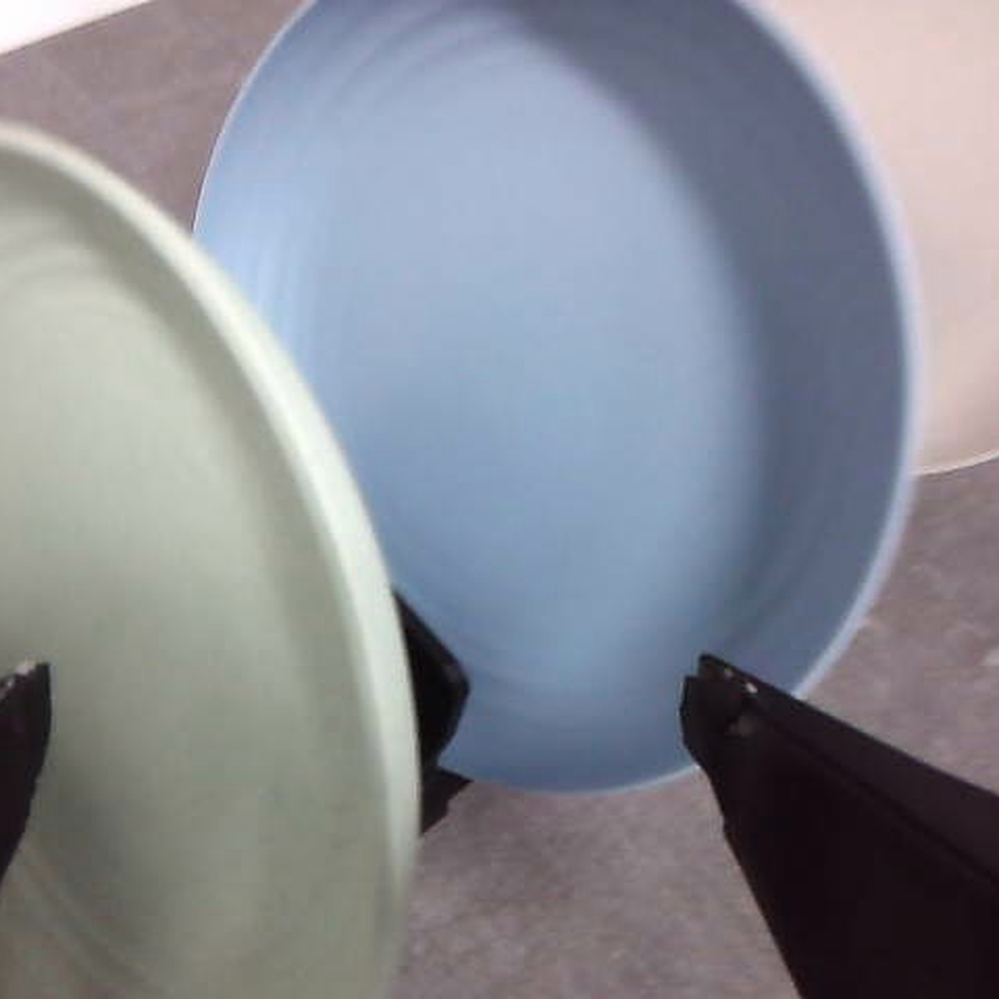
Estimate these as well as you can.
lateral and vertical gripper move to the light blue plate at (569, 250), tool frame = right 4.6 cm, up 4.9 cm
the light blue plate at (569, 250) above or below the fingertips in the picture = above
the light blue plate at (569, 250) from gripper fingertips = 13.3 cm
